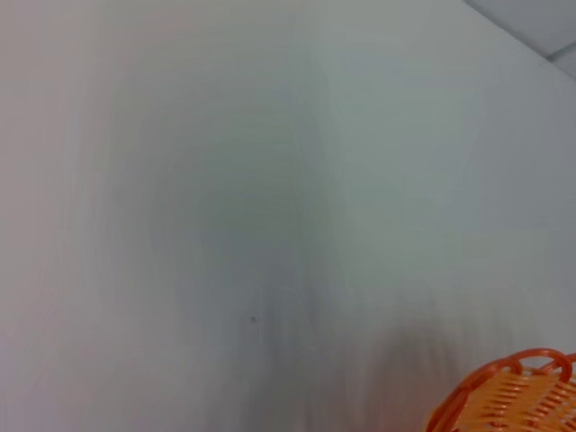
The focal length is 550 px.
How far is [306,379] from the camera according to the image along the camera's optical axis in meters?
0.206

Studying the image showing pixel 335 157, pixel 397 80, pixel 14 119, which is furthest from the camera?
pixel 397 80

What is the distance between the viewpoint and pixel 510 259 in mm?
332

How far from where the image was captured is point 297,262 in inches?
8.78

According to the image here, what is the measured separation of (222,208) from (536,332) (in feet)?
0.714

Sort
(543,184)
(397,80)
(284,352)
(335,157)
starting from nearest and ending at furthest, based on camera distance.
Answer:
1. (284,352)
2. (335,157)
3. (397,80)
4. (543,184)

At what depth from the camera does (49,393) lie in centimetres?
15.0

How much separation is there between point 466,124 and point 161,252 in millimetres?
245

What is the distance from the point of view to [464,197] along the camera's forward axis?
0.324 m

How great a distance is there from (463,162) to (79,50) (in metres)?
0.233

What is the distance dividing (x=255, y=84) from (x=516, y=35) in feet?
1.039

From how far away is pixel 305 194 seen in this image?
0.786 feet

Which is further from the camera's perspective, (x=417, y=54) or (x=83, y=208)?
(x=417, y=54)

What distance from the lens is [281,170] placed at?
0.770 feet

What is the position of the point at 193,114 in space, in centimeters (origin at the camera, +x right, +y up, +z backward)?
(-3.5, 4.1, -21.5)

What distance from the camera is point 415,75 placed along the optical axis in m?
0.336

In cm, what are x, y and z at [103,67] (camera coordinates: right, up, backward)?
(-6.3, 5.4, -19.6)

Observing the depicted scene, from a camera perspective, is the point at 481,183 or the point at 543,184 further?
the point at 543,184

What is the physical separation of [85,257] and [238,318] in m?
0.058

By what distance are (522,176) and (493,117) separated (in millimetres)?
46

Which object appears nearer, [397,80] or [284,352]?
[284,352]

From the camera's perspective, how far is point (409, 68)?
0.333 metres

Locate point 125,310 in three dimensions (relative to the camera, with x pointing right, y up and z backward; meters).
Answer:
(-0.048, -0.028, -0.171)
